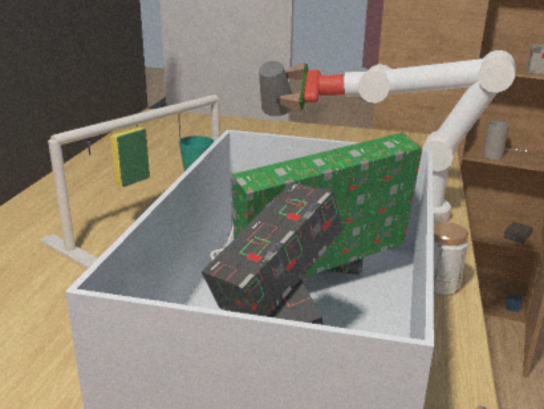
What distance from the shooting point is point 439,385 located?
864 millimetres

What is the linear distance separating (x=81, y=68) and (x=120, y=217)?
0.533m

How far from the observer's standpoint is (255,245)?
772mm

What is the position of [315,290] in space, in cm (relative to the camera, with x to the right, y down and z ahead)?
(7.8, 15.4, 108.5)

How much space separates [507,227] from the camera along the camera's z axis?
2.105 m

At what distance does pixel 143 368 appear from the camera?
2.296 ft

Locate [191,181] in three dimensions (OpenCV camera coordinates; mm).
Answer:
(-133, -38, 1018)

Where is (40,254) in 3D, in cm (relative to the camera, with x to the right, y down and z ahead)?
(-44.5, 9.6, 119.2)

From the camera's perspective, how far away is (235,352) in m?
0.659

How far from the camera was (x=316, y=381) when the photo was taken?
65.0 centimetres

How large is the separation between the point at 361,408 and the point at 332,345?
0.282 feet

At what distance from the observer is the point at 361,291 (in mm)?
1083

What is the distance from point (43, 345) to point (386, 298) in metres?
0.568

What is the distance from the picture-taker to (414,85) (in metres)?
1.274

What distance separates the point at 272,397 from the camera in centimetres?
67.4
